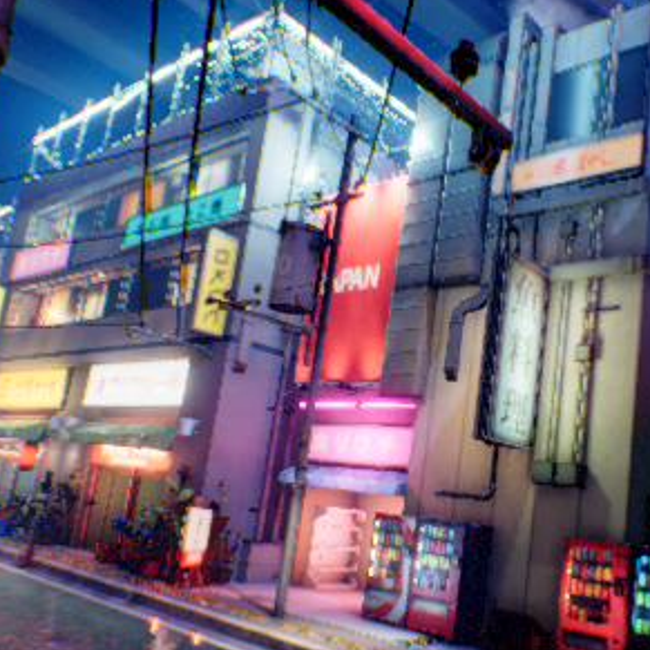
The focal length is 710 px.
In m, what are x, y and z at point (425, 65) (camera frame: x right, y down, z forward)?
(0.48, -1.15, 3.26)

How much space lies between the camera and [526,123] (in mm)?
15211

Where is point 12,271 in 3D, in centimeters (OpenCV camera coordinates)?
(-1157, -189, 3009)

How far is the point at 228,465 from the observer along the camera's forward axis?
17603 millimetres

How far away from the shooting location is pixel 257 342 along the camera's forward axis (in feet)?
60.6

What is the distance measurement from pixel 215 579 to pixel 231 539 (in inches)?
40.6

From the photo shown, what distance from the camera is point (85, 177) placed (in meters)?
27.1

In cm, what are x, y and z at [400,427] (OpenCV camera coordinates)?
(182, 237, 1607)

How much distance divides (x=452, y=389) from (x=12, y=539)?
1420 centimetres

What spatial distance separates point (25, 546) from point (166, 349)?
21.2 feet

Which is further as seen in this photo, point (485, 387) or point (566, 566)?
point (485, 387)

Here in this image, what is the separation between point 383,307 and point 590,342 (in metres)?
5.44

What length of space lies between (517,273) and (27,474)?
22348mm

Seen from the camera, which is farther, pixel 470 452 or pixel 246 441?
pixel 246 441

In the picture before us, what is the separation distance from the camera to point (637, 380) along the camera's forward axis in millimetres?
11786

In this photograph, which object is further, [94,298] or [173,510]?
[94,298]

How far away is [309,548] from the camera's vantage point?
18.1 meters

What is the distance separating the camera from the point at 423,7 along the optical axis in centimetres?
3130

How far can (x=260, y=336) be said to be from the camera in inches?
730

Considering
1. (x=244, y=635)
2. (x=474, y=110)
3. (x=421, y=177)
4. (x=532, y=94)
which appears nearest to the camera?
(x=474, y=110)

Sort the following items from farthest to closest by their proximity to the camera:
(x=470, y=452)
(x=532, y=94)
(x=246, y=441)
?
(x=246, y=441)
(x=532, y=94)
(x=470, y=452)

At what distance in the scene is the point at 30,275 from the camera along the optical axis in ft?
92.4

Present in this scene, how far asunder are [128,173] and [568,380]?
17.0m
